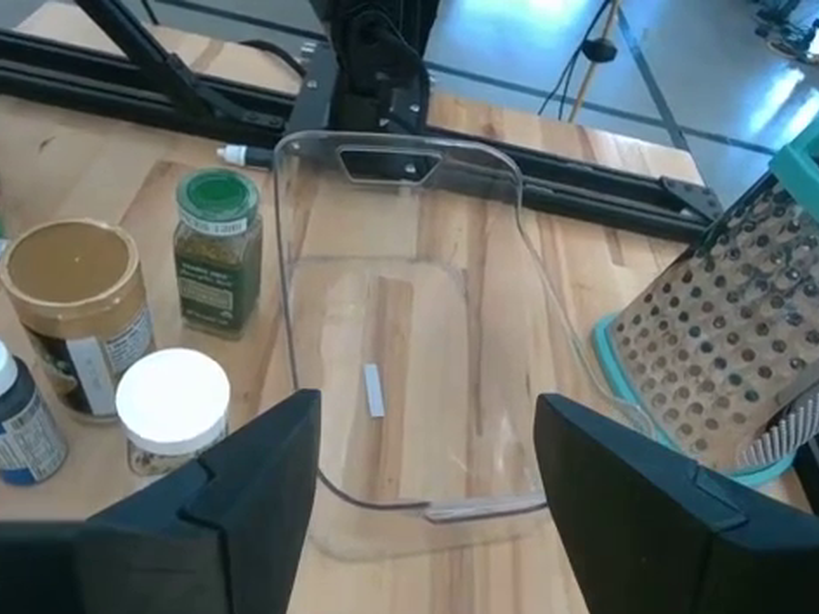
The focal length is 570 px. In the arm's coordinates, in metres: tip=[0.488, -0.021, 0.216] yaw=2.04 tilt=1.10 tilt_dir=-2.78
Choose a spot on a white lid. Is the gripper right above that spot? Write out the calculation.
White lid: at (172, 389)
Going straight down, the gripper lands: below the picture
Error right in the picture ≈ -0.077 m
Error up in the picture ≈ 0.074 m
Picture right, in the arm's axes = (cos(yaw), sin(yaw)) = (cos(2.04), sin(2.04)) = (-0.452, 0.892)
Picture up, in the arm's axes = (-sin(yaw), cos(yaw)) = (-0.892, -0.452)
Move = error right × picture right + error up × picture up = -0.077 × (-0.452, 0.892) + 0.074 × (-0.892, -0.452) = (-0.031, -0.102) m
Goal = tip + move = (0.488, -0.021) + (-0.031, -0.102) = (0.457, -0.123) m
Distance to move = √((-0.031)² + (-0.102)²) = 0.107 m
Lined up (within 0.02 m)? 0.107 ≥ 0.02, so no
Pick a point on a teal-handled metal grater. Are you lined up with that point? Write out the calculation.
Teal-handled metal grater: at (781, 318)
Going straight down, the gripper lands: below the picture
Error right in the picture ≈ 0.237 m
Error up in the picture ≈ 0.150 m
Picture right, in the arm's axes = (cos(yaw), sin(yaw)) = (cos(2.04), sin(2.04)) = (-0.452, 0.892)
Picture up, in the arm's axes = (-sin(yaw), cos(yaw)) = (-0.892, -0.452)
Move = error right × picture right + error up × picture up = 0.237 × (-0.452, 0.892) + 0.150 × (-0.892, -0.452) = (-0.241, 0.144) m
Goal = tip + move = (0.488, -0.021) + (-0.241, 0.144) = (0.247, 0.123) m
Distance to move = √((-0.241)² + 0.144²) = 0.281 m
Lined up (within 0.02 m)? 0.281 ≥ 0.02, so no
